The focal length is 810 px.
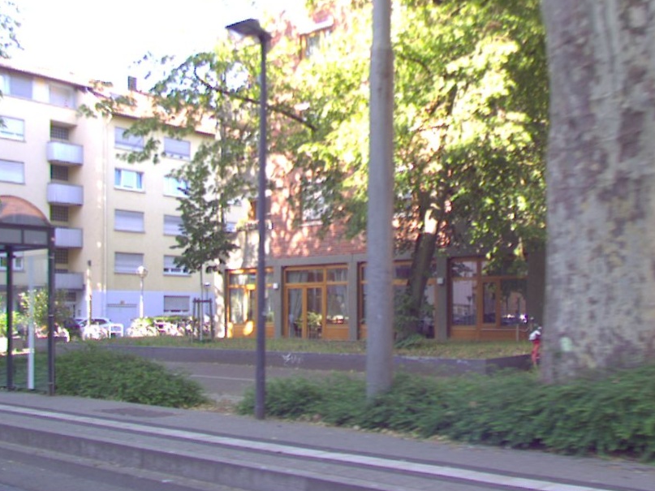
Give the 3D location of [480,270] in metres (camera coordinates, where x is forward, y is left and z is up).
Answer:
(27.44, -5.19, -0.85)

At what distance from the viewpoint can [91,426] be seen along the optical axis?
8606 millimetres

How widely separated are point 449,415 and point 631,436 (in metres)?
1.89

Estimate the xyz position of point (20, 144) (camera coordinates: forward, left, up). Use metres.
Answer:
(51.85, 19.53, 6.19)

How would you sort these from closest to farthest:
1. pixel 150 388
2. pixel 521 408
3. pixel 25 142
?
pixel 521 408 → pixel 150 388 → pixel 25 142

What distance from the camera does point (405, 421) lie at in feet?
26.8

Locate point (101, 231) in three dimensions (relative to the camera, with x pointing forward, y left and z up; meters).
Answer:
(52.59, 14.67, 0.85)

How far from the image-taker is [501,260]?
26.9m

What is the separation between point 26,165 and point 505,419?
49760 mm

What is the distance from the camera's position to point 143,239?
180 feet

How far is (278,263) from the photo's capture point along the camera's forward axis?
33397mm

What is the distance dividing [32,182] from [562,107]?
163 ft

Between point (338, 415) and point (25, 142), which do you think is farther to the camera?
point (25, 142)

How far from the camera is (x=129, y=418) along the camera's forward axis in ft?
31.9

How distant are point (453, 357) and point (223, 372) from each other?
231 inches

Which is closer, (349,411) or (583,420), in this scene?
(583,420)

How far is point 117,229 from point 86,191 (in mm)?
3136

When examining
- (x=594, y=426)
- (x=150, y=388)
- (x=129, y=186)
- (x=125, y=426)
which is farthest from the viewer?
(x=129, y=186)

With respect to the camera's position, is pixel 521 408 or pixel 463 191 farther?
pixel 463 191

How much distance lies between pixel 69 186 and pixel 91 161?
2877mm

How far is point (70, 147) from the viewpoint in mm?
55363

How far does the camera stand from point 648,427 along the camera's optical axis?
250 inches

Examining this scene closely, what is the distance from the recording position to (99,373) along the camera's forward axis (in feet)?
41.4
